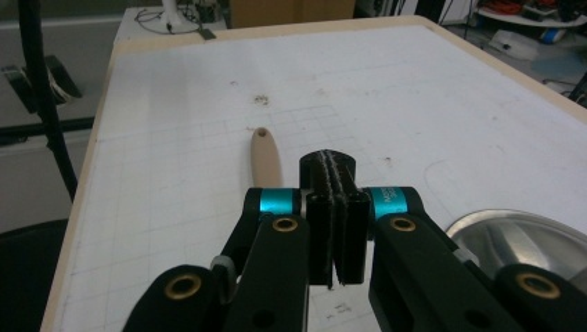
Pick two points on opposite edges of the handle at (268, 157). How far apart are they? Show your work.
True size: about 2.3 cm
Opposite edges: (251, 157), (278, 157)
Apparent size = 278 - 251 = 27 px
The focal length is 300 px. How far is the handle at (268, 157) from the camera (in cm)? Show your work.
Distance from the camera = focal length * true size / apparent size = 300 * 2.3 / 27 = 25.6 cm
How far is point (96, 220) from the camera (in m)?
0.221
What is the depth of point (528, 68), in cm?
194.7
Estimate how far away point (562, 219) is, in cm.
23.4
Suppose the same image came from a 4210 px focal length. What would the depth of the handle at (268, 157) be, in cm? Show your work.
Distance from the camera = focal length * true size / apparent size = 4210 * 2.3 / 27 = 358.6 cm
